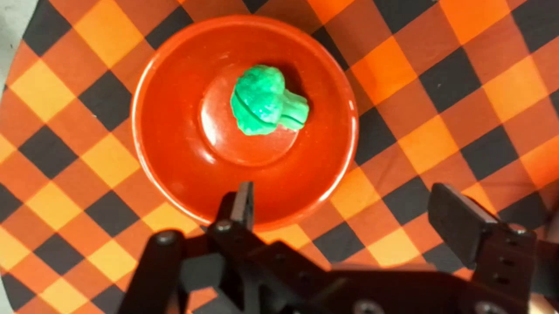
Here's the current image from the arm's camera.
> Hey, how would you shift the green building block at [260, 100] so it ends up where the orange bowl at [170, 114] is? Use the camera's left/right, up/down and forward/back.
1) 7.8 centimeters right, then 0.3 centimeters down, then 4.5 centimeters forward 2) 7.8 centimeters left, then 0.3 centimeters down, then 4.5 centimeters forward
2)
> Looking at this image, is the orange bowl at [170, 114] too wide for a gripper whose fingers open to 10 centimeters?
1) Yes 2) No
1)
